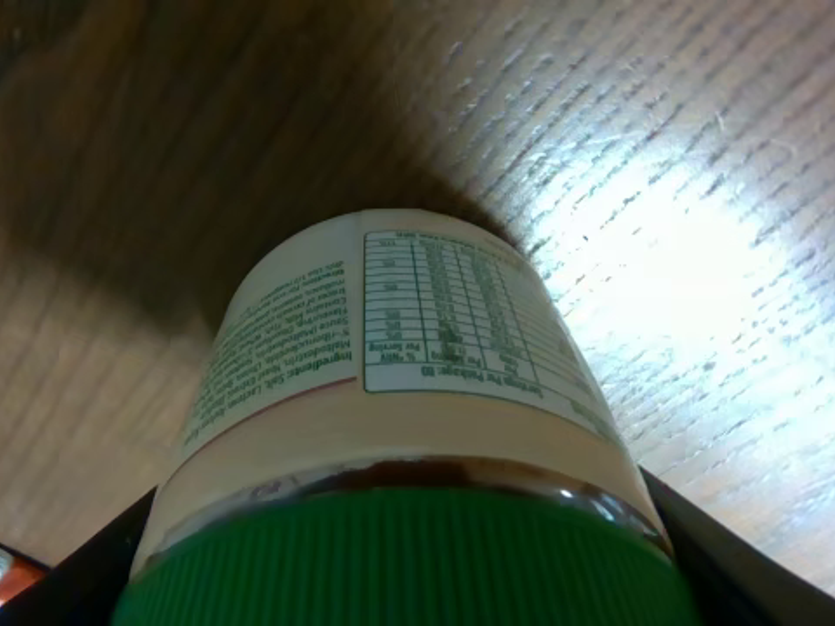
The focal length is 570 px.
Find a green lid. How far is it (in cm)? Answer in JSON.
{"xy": [425, 557], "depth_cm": 4.8}
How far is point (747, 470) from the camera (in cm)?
14.1
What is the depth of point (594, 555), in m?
0.052
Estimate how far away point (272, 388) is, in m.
0.066
